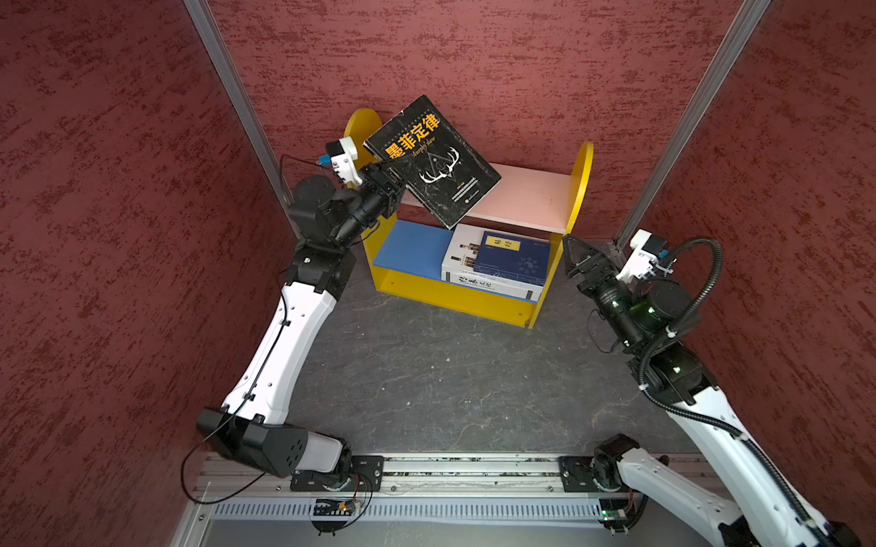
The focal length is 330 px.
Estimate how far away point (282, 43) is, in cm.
78.9
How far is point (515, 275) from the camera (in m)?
0.852
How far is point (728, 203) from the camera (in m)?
0.809
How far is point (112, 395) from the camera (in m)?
0.550
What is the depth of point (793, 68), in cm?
66.2
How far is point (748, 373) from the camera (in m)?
0.748
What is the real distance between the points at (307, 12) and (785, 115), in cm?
103.7
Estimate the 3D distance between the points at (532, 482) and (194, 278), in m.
0.882
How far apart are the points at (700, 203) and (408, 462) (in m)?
1.014
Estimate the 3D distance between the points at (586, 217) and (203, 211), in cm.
115.2
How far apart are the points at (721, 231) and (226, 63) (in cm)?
129.0
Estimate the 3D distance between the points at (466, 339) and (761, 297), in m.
0.697
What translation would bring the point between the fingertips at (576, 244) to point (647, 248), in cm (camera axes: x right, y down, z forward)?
8.0, 1.4, -8.9
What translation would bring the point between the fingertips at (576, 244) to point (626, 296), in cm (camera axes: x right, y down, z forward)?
4.4, 9.1, -9.3
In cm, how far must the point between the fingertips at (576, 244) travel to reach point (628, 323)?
17.5
